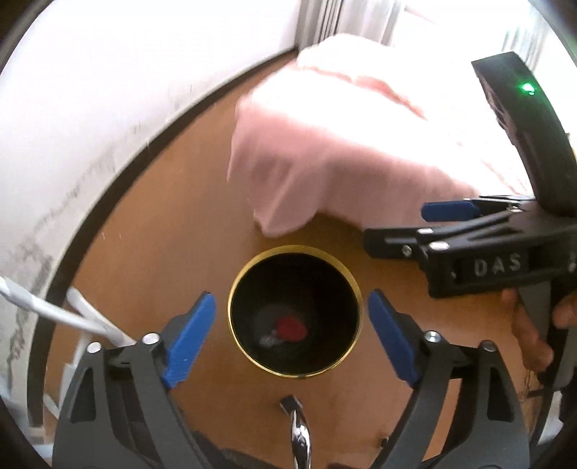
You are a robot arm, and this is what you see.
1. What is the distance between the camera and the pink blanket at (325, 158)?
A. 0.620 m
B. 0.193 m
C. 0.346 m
C. 0.346 m
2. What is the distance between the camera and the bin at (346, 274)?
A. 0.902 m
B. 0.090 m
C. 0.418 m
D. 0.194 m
C. 0.418 m
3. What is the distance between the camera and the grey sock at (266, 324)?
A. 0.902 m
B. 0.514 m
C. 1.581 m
B. 0.514 m
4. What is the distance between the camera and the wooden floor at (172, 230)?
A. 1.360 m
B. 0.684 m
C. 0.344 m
B. 0.684 m
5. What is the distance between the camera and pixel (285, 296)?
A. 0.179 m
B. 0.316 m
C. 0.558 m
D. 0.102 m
C. 0.558 m
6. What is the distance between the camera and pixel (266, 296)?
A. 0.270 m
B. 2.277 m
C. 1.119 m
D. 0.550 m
D. 0.550 m
